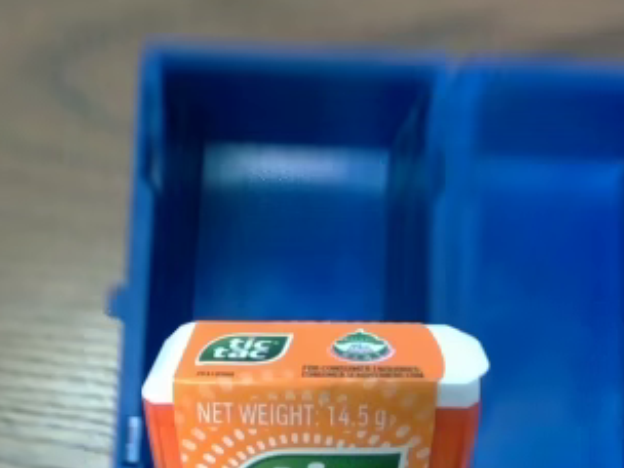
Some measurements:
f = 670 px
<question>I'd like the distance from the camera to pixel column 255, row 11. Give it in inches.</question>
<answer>12.3 inches</answer>
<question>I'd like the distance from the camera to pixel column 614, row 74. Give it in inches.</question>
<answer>8.8 inches</answer>
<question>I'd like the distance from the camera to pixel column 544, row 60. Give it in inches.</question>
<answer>12.3 inches</answer>
